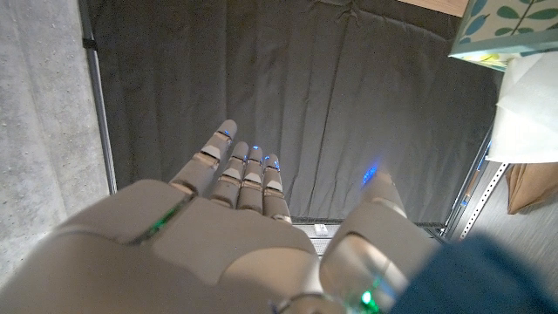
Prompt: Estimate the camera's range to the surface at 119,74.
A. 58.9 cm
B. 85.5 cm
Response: A. 58.9 cm

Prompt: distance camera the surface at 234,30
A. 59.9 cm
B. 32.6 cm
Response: A. 59.9 cm

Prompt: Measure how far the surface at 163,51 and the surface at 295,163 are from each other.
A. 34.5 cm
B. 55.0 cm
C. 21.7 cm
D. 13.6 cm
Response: B. 55.0 cm

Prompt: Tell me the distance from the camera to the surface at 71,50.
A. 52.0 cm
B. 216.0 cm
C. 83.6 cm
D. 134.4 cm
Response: A. 52.0 cm

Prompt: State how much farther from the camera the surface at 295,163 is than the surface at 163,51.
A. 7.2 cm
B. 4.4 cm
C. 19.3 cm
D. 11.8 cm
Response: C. 19.3 cm

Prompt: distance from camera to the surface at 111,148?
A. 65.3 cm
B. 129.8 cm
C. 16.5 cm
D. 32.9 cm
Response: A. 65.3 cm

